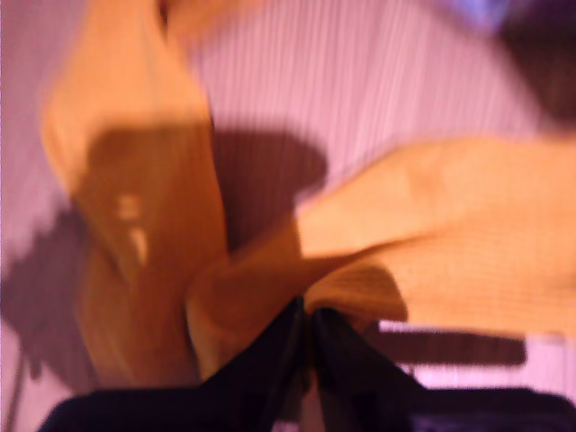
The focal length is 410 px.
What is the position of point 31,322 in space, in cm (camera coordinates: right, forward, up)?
(-10.6, 16.5, -4.1)

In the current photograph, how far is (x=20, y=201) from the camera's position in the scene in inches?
6.81

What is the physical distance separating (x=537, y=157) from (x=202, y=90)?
13.3cm

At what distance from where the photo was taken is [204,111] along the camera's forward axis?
0.168m

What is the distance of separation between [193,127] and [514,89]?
0.128m

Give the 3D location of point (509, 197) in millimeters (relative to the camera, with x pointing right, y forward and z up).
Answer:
(77, 147, 8)

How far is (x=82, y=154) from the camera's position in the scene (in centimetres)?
16.8

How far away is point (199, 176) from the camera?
0.531ft

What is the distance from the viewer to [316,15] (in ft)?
0.570

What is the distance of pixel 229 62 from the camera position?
174mm

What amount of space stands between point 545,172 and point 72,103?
188 millimetres

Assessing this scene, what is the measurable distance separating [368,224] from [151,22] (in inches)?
4.87

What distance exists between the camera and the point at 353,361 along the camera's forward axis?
0.089 m

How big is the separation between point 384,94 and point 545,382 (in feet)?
0.400

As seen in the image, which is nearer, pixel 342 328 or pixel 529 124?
pixel 342 328

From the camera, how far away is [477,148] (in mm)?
151

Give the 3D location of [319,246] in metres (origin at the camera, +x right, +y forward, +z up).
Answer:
(0.010, 0.150, -0.009)

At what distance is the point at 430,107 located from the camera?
16.3cm

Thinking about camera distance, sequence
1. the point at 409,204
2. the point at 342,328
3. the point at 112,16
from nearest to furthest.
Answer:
1. the point at 342,328
2. the point at 409,204
3. the point at 112,16

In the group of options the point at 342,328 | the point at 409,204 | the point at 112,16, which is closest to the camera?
the point at 342,328

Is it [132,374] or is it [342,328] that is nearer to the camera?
[342,328]

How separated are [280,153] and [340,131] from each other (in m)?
0.026
